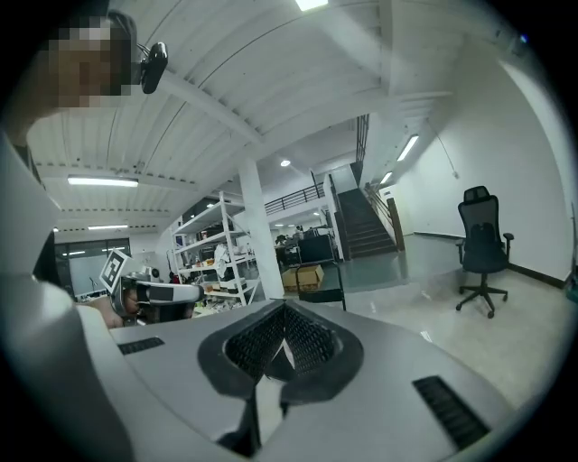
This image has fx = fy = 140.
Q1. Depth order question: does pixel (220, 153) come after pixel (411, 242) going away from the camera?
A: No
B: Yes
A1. A

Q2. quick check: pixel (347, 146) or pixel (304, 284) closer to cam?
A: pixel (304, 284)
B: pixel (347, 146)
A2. A

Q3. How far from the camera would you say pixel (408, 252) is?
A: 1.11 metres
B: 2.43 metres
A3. B

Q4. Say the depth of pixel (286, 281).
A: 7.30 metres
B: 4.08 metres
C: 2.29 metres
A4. C

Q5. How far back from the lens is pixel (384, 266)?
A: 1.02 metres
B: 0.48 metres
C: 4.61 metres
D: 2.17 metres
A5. D

